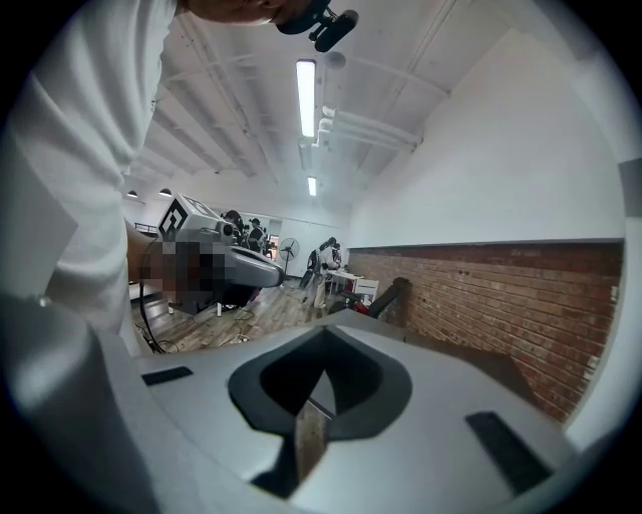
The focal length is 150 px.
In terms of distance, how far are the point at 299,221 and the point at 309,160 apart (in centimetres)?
287.4

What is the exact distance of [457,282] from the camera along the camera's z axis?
1003 mm

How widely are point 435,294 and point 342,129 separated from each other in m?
2.236

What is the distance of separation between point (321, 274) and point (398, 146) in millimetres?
2642

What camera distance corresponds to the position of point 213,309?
78.07 inches

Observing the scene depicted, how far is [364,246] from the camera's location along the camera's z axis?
3.372 metres

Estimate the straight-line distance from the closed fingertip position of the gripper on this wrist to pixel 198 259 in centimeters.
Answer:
16.6

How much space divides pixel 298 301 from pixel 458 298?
2.899 metres

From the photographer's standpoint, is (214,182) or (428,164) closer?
(428,164)

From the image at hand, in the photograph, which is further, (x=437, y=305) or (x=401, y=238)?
(x=401, y=238)

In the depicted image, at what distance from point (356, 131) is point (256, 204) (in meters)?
4.595

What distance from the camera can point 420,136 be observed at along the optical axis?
1439 mm

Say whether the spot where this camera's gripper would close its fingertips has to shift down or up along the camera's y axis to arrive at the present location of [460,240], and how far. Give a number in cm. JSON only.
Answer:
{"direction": "up", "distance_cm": 14.4}

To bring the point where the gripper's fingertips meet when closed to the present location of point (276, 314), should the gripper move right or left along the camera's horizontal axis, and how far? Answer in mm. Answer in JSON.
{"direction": "left", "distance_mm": 805}

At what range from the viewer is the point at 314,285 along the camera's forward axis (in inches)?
126.15

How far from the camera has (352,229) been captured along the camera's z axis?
4.838 meters

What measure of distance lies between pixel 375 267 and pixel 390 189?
1.453 metres

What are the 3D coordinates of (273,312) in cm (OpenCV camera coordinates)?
(-88.9, 104.0, 244.5)

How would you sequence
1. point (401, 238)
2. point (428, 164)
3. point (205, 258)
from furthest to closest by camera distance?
point (401, 238) > point (428, 164) > point (205, 258)

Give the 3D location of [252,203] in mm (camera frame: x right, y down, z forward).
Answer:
(-2674, -1816, 5143)

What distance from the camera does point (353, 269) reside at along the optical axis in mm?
4438

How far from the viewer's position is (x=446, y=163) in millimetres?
1068

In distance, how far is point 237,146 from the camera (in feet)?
10.670

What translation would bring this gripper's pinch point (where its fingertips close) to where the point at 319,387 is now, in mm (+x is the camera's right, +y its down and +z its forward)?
(-10, 375, 283)

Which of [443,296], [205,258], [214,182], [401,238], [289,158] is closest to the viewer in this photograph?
[205,258]

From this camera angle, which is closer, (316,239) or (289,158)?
(289,158)

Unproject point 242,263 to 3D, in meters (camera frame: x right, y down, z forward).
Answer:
(-0.098, 0.013, 0.167)
